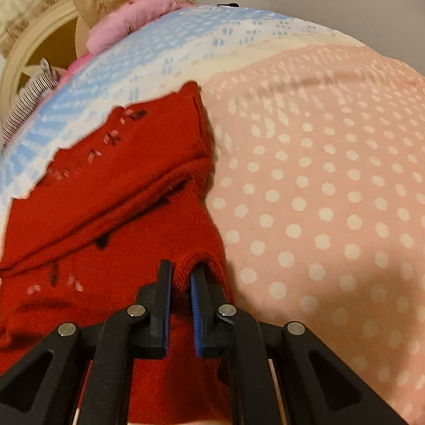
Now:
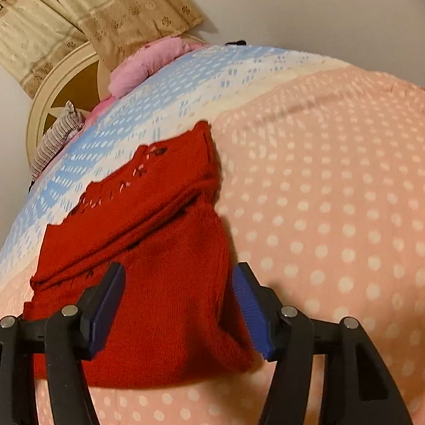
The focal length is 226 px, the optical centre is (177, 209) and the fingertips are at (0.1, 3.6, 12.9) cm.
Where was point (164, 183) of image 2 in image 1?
[143, 157]
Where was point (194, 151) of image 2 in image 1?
[181, 119]
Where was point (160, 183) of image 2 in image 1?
[139, 157]
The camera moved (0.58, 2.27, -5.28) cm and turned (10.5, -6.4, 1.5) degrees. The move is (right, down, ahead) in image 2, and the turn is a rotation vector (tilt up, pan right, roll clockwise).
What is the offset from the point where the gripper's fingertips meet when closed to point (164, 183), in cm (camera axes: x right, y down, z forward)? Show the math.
Match in image 1: (143, 157)
Lens distortion: small
With the camera's turn undone = (143, 157) rotated by (-10.5, 6.4, -1.5) degrees = (168, 200)
Parallax in y = 200 - 183 = 17 px
Pixels from centre = 200 - 209 = -9 px
Depth = (focal length · move down - pixels from centre · move ahead) / parallax = (226 · 2.27 - (-9) · (-5.28)) / 17 = (513.02 - 47.52) / 17 = 465.5 / 17 = 27.4 cm
Right of the camera = (x - centre x) · depth / focal length = (164 - 177) · 27.4 / 226 = -1.6 cm
Down from the camera = (y - centre y) · depth / focal length = (183 - 209) · 27.4 / 226 = -3.2 cm
From the fingertips = (right, down, depth) - fingertips = (-1.6, -3.2, 27.4) - (0.1, 3.6, 12.9) = (-1.7, -6.8, 14.5) cm
Would closing now pinch that exact spot? no
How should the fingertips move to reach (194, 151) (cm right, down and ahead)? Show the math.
Match in image 1: (181, 119)
Lens distortion: too large to triangulate
Estimated depth ≈ 28.8 cm
Right of the camera ≈ 2.1 cm
Down from the camera ≈ -7.6 cm
From the fingertips = (right, down, depth) - fingertips = (2.1, -7.6, 28.8) - (0.1, 3.6, 12.9) = (2.0, -11.2, 15.9) cm
Would closing now pinch that exact spot? no
